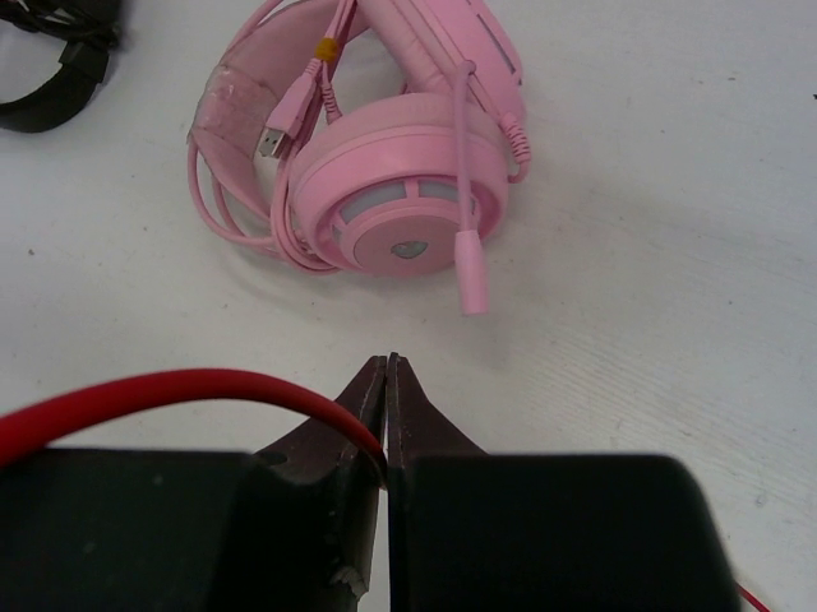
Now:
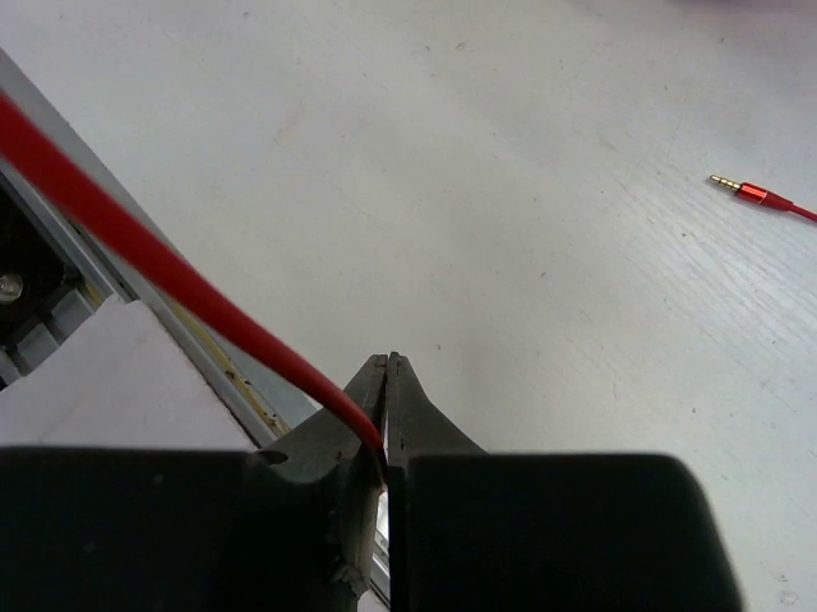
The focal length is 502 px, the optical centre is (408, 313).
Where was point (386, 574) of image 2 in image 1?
on the gripper
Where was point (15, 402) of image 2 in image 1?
out of view
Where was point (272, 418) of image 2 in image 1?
out of view
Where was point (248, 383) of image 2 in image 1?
out of view
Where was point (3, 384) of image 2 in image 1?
out of view
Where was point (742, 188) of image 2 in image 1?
hidden
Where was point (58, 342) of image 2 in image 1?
out of view
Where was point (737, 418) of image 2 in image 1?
out of view
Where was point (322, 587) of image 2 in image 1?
on the gripper
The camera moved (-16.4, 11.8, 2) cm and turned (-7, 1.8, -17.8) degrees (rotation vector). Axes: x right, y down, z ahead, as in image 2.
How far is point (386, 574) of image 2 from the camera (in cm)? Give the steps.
In image 1: it moves with the camera, so can't triangulate
Depth by eye: about 6.3 cm
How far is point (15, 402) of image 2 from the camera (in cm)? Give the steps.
In image 1: out of view, so can't triangulate
Depth by eye: about 30.0 cm
